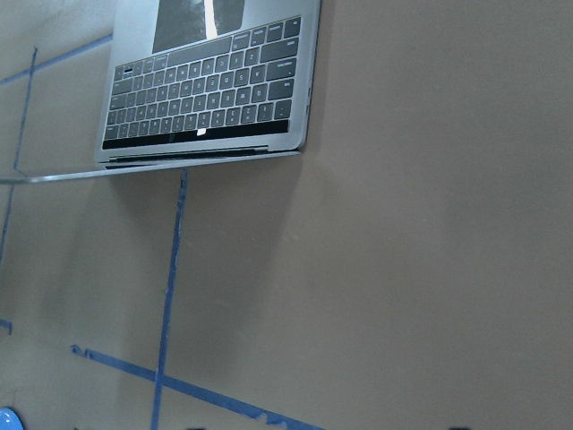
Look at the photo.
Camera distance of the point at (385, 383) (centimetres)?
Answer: Roughly 27.9 cm.
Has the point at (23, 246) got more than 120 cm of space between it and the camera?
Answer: no
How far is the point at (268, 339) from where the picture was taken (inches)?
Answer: Around 13.3 in.
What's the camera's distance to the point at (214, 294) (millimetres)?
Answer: It's roughly 378 mm from the lens.
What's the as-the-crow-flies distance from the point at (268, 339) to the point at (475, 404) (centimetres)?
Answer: They're about 15.7 cm apart.
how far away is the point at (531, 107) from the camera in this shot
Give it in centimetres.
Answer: Estimated at 25.4 cm.
